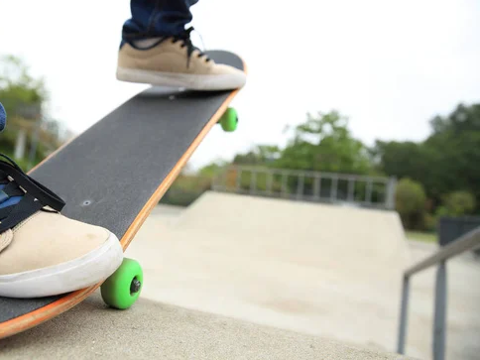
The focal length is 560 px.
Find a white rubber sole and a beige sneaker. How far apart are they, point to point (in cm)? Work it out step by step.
White rubber sole: at (38, 277), depth: about 64.7 cm
Beige sneaker: at (176, 65), depth: about 115.9 cm
Gap across the image: about 36.3 cm
Depth gap = 115.9 - 64.7 = 51.2 cm
Total distance = sqrt(gap across the image^2 + depth gap^2) = sqrt(36.3^2 + 51.2^2) = 62.8 cm
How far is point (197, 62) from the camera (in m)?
1.167
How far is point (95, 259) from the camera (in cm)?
65.7
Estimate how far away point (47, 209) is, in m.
0.701
